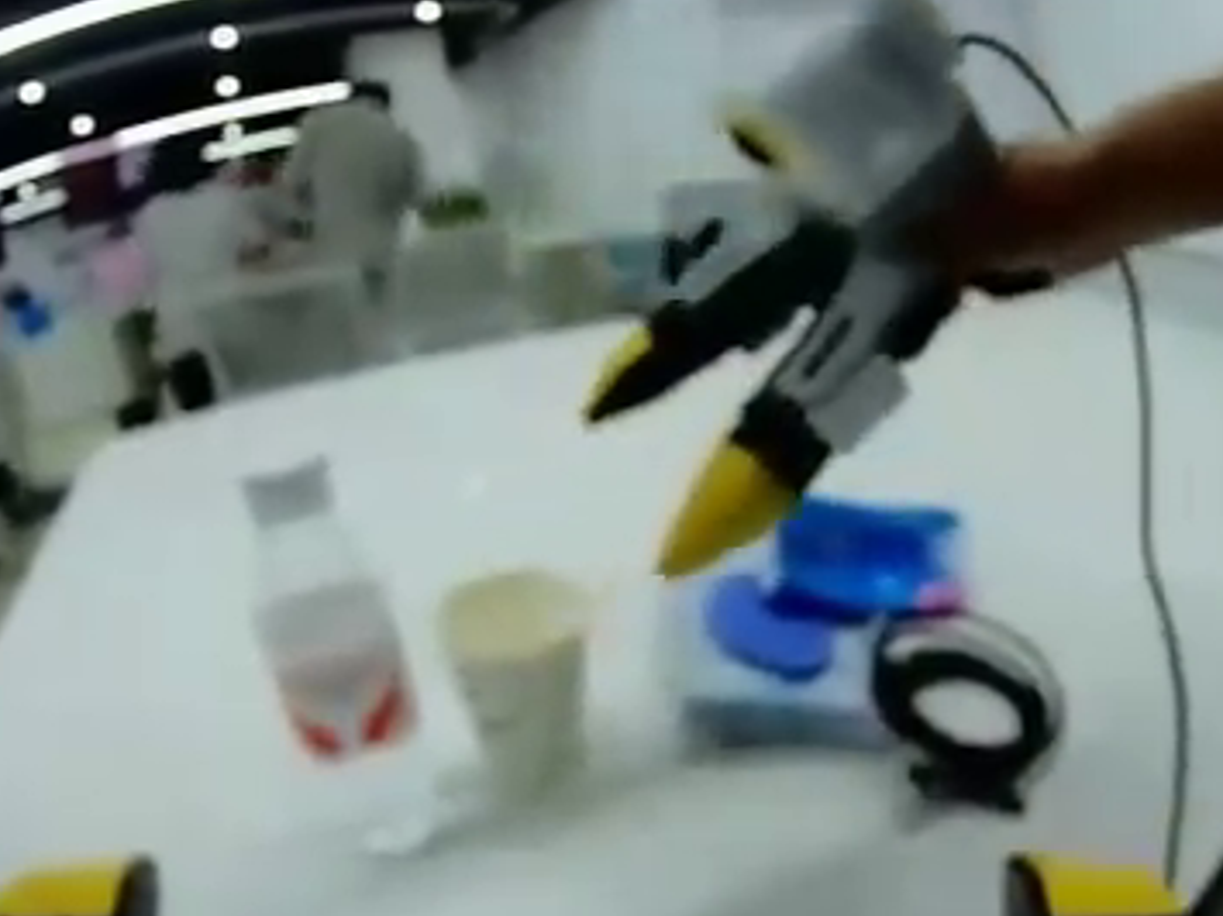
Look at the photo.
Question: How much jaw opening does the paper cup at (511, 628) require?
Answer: It measures about 55 mm.

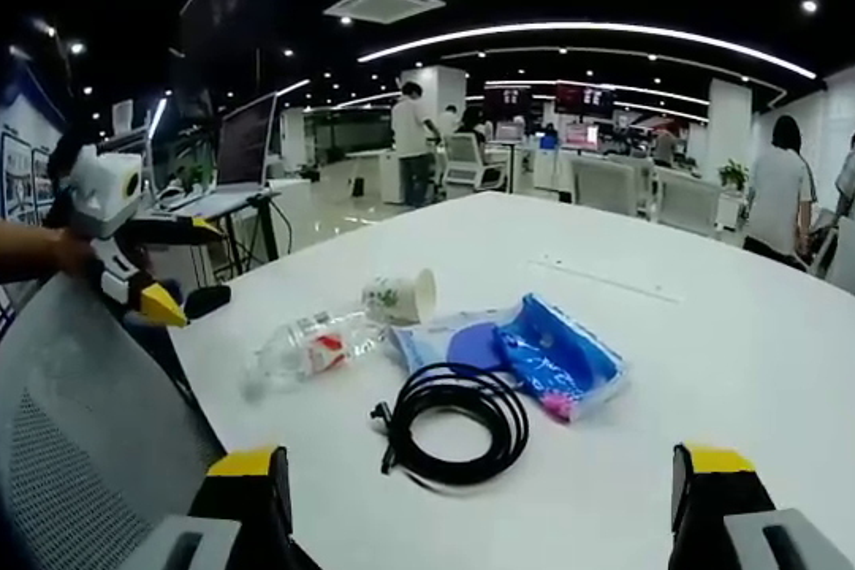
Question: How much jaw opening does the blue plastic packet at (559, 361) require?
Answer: It measures about 86 mm.

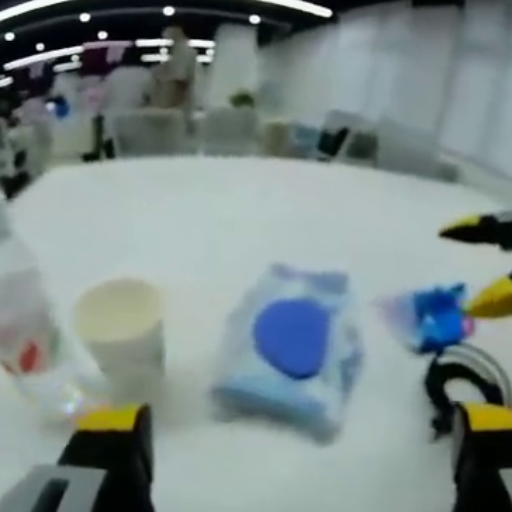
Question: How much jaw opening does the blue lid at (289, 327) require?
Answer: It measures about 75 mm.

